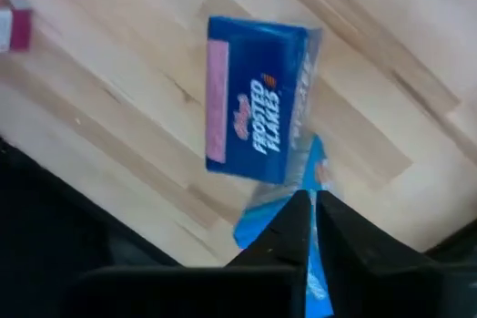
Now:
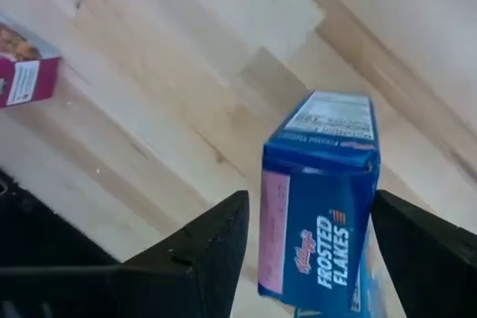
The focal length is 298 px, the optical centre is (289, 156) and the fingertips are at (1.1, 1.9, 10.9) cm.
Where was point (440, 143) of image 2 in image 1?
[382, 66]
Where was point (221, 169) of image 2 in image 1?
[189, 108]
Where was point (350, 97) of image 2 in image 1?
[296, 24]
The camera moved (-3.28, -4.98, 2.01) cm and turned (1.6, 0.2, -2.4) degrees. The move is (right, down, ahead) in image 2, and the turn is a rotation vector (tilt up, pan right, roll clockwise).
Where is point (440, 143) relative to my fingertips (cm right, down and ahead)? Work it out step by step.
In image 1: (382, 66)
Lens distortion: small
With the camera's turn undone = (382, 66) rotated by (-1.6, -0.2, 2.4) degrees = (384, 79)
Disparity in y = 79 − 143 = -64 px
Pixels from centre = 79 − 156 = -77 px
Depth = (focal length × move down − pixels from centre × move ahead) ÷ disparity = (298 × (-4.98) − (-77) × 2.01) ÷ (-64) = (-1484.04 − (-154.77)) ÷ (-64) = -1329.27 ÷ (-64) = 20.8 cm
Right of the camera = (x − centre x) × depth ÷ focal length = (440 − 289) × 20.8 ÷ 298 = 10.5 cm
Down from the camera = (y − centre y) × depth ÷ focal length = (143 − 156) × 20.8 ÷ 298 = -0.9 cm
Offset = (right, down, depth) − fingertips = (10.5, -0.9, 20.8) − (1.1, 1.9, 10.9) = (9.4, -2.8, 9.9) cm
Is that point where the fingertips would close? no
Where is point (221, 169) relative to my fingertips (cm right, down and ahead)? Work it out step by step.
In image 1: (189, 108)
Lens distortion: small
With the camera's turn undone = (189, 108) rotated by (-1.6, -0.2, 2.4) degrees = (190, 112)
Disparity in y = 112 − 169 = -57 px
Pixels from centre = 112 − 156 = -44 px
Depth = (focal length × move down − pixels from centre × move ahead) ÷ disparity = (298 × (-4.98) − (-44) × 2.01) ÷ (-57) = (-1484.04 − (-88.44)) ÷ (-57) = -1395.6 ÷ (-57) = 24.5 cm
Right of the camera = (x − centre x) × depth ÷ focal length = (221 − 289) × 24.5 ÷ 298 = -5.6 cm
Down from the camera = (y − centre y) × depth ÷ focal length = (169 − 156) × 24.5 ÷ 298 = 1.1 cm
Offset = (right, down, depth) − fingertips = (-5.6, 1.1, 24.5) − (1.1, 1.9, 10.9) = (-6.7, -0.8, 13.6) cm
Is that point where the fingertips would close? no
